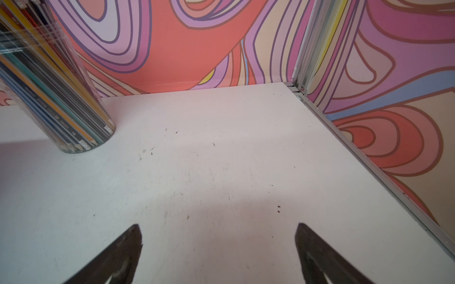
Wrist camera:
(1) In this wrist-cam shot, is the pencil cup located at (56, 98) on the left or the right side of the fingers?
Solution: Left
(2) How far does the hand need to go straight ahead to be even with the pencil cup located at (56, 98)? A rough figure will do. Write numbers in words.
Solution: Fourteen centimetres
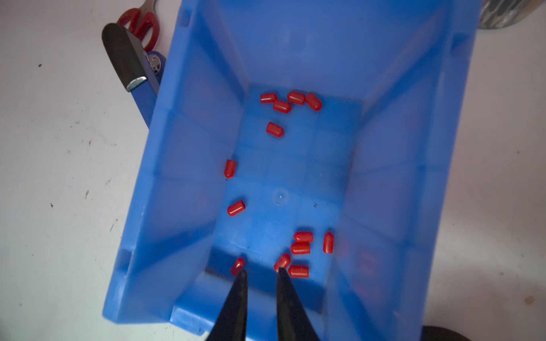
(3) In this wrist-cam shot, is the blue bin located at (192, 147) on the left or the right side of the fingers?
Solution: Left
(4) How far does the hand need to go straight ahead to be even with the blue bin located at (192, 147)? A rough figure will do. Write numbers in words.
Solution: Eight centimetres
